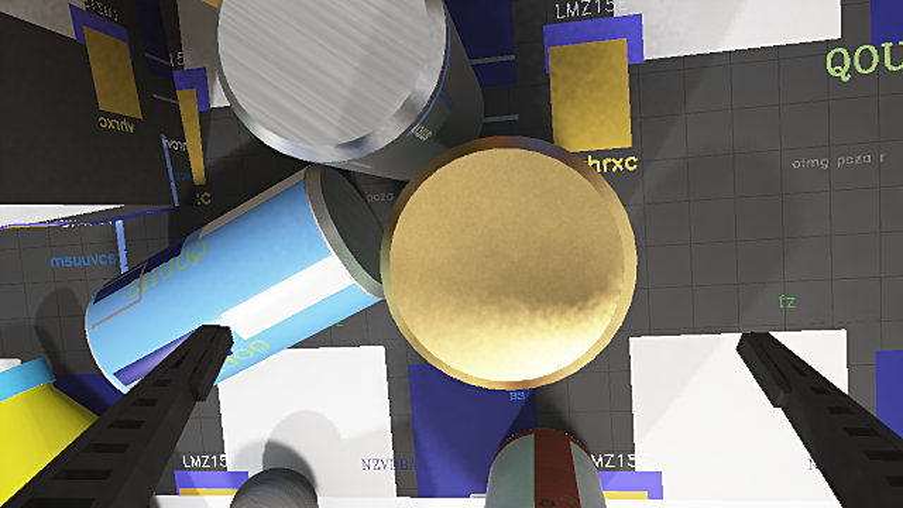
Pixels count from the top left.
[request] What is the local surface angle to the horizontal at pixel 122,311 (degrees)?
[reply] 23
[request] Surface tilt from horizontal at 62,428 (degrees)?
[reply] 72
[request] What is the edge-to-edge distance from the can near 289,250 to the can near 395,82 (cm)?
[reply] 1
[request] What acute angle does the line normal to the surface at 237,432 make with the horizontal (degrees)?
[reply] 90
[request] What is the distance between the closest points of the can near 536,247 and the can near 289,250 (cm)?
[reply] 2
